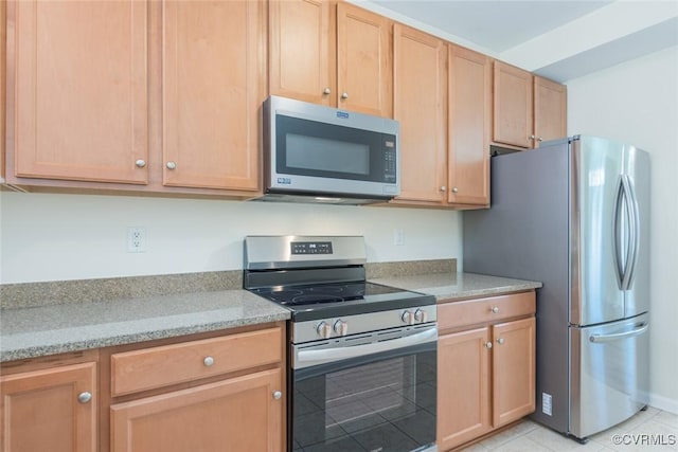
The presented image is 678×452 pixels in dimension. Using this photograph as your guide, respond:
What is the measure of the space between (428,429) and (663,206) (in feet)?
7.01

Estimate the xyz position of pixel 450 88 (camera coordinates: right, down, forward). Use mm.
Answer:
(681, -839, 2291)

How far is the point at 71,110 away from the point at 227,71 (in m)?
0.60

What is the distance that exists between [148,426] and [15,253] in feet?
2.94

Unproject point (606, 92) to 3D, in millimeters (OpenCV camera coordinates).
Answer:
(1935, -966, 2721)

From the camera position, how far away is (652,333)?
2486 mm

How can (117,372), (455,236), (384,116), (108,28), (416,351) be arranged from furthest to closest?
(455,236), (384,116), (416,351), (108,28), (117,372)

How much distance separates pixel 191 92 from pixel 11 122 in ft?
1.97

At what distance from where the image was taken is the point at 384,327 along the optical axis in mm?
1585

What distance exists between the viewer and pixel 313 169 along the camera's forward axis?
173cm

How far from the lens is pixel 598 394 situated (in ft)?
6.83

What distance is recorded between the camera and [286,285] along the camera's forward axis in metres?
1.95

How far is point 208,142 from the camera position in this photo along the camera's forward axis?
157cm

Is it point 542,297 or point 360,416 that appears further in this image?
point 542,297

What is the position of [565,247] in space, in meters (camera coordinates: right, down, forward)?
(1.25, 0.12, 2.08)

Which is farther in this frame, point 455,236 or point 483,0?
point 455,236

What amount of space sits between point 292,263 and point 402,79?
118cm

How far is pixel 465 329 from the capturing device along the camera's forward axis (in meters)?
1.92

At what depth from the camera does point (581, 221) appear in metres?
2.03

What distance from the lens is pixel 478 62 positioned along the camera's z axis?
2.42 m

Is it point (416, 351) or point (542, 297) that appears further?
point (542, 297)

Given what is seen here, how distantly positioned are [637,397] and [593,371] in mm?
561

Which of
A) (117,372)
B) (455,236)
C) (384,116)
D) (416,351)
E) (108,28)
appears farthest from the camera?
(455,236)
